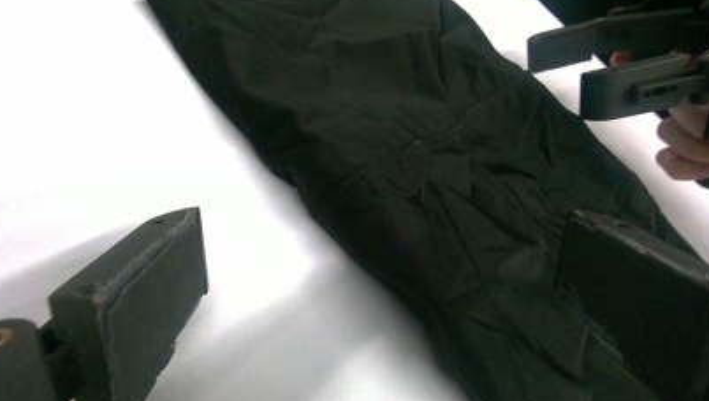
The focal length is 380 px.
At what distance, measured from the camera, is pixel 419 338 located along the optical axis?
127mm

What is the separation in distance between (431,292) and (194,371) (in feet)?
0.234

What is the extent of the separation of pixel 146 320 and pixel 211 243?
0.164 feet

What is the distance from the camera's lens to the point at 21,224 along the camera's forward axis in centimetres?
9.5

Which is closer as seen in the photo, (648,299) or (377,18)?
(648,299)

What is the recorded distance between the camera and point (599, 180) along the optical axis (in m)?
0.210

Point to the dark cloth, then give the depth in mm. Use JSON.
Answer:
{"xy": [431, 164], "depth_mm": 144}

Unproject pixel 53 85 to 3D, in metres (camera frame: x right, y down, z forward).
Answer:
(-0.095, -0.036, 0.118)

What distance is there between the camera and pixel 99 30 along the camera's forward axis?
5.36 inches

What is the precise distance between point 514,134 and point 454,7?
0.080 m

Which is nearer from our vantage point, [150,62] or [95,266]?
[95,266]

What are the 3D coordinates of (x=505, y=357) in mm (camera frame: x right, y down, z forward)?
(50, 52, 126)

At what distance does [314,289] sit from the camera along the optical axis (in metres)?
0.121

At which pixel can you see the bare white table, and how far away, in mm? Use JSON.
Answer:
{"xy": [80, 146], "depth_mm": 111}

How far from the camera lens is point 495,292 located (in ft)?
0.455

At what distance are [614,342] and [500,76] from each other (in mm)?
157

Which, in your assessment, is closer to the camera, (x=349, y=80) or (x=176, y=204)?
(x=176, y=204)

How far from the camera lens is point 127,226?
106 mm

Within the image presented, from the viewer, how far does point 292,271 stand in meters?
0.121
